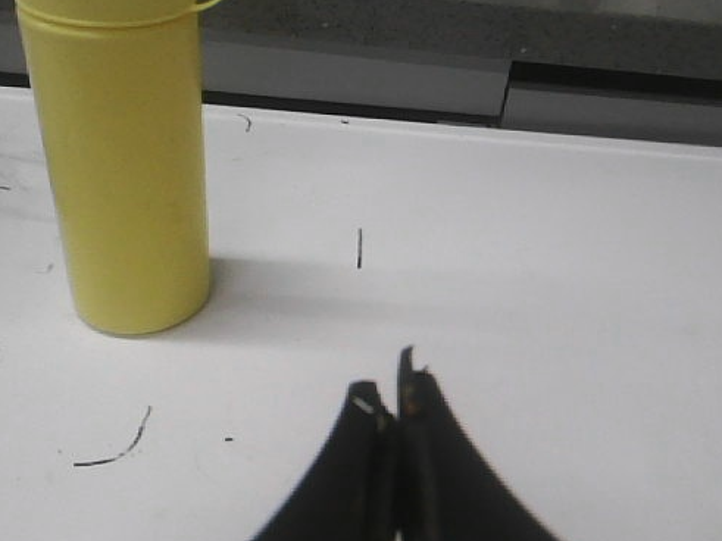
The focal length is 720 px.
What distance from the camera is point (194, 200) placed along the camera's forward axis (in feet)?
1.019

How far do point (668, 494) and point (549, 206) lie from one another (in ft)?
0.686

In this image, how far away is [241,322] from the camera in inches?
13.47

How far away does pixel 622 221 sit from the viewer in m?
0.443

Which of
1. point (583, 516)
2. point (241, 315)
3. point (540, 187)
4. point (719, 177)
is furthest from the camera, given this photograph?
point (719, 177)

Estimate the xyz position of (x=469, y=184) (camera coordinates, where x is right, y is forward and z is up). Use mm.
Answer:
(70, 464, 56)

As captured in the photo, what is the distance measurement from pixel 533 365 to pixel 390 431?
254mm

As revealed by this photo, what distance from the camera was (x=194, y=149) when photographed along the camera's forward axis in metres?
0.296

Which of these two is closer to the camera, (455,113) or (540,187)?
(540,187)

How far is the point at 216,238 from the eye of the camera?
0.395 m

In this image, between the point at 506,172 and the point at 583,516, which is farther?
the point at 506,172

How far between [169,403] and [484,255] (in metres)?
0.189

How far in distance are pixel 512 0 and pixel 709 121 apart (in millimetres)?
181

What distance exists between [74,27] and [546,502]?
236mm

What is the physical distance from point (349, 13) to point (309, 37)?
1.26 inches

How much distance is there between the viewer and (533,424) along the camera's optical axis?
12.09 inches

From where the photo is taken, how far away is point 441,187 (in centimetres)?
45.7

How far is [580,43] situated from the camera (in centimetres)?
48.7

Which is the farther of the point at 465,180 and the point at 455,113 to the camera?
the point at 455,113

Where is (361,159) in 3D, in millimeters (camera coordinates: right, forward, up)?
(0, 478, 74)

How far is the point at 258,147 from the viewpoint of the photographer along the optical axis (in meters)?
0.479

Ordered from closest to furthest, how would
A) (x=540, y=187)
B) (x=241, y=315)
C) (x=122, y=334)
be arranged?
1. (x=122, y=334)
2. (x=241, y=315)
3. (x=540, y=187)

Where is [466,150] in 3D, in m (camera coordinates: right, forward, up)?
(0.074, 0.500, 0.084)
